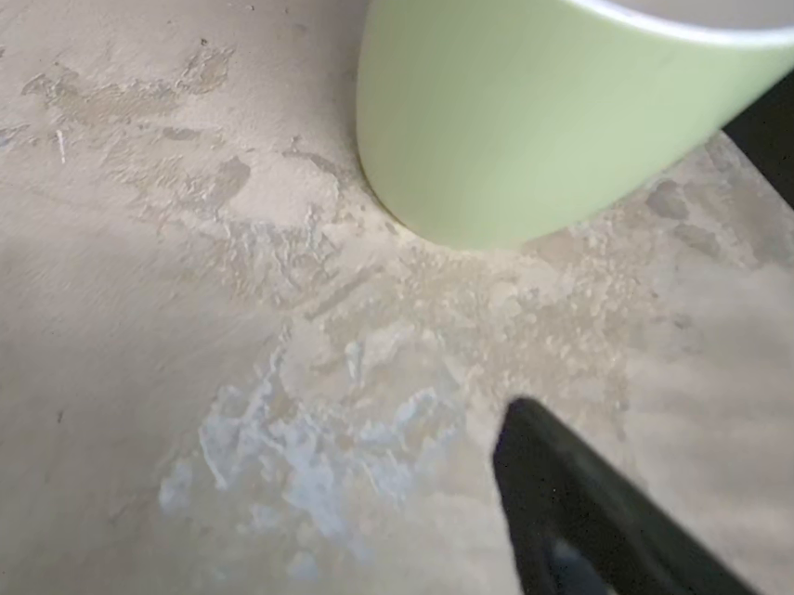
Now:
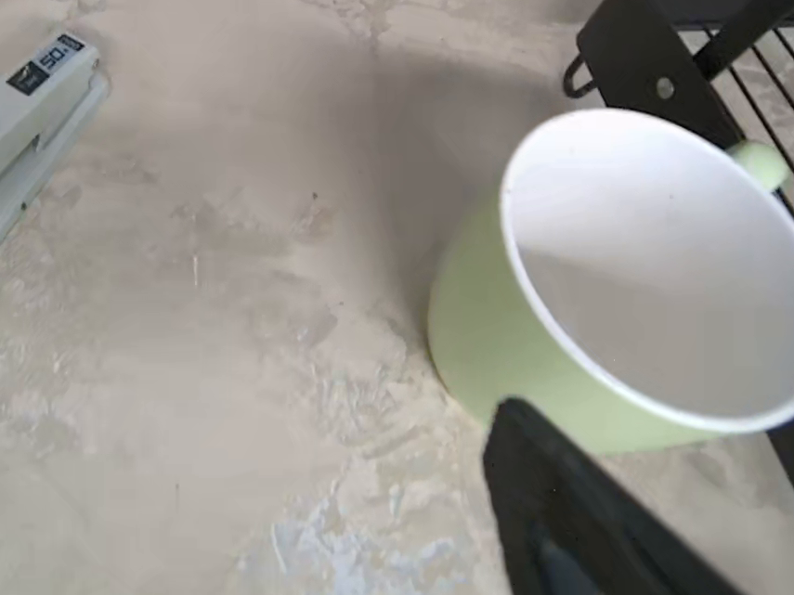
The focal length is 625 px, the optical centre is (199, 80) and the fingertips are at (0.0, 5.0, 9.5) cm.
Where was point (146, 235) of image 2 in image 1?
out of view
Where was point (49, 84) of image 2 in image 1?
out of view
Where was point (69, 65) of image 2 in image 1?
out of view
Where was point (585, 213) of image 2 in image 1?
out of view
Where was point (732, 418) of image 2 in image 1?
[778, 29]
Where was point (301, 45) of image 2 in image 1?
out of view
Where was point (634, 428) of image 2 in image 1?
[670, 101]
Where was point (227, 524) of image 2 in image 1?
[136, 447]
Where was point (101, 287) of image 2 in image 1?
out of view
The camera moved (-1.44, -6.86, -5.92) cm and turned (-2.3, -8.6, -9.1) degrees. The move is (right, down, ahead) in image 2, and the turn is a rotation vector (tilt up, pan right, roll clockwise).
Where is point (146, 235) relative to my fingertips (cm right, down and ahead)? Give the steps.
Match in image 1: out of view, so can't triangulate
Depth ≈ 27.3 cm
Right of the camera ≈ -2.3 cm
Down from the camera ≈ 6.4 cm
From the fingertips = (right, down, depth) - fingertips = (-2.3, 6.4, 27.3) - (0.0, 5.0, 9.5) = (-2.3, 1.4, 17.8) cm
Between the fingers? no
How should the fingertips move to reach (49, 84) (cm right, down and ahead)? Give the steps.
Match in image 1: out of view, so can't triangulate
Depth ≈ 27.1 cm
Right of the camera = (x - centre x) * depth / focal length = (49 - 199) * 27.1 / 625 = -6.5 cm
Down from the camera = (y - centre y) * depth / focal length = (84 - 80) * 27.1 / 625 = 0.2 cm
From the fingertips = (right, down, depth) - fingertips = (-6.5, 0.2, 27.1) - (0.0, 5.0, 9.5) = (-6.5, -4.8, 17.6) cm
Between the fingers? no
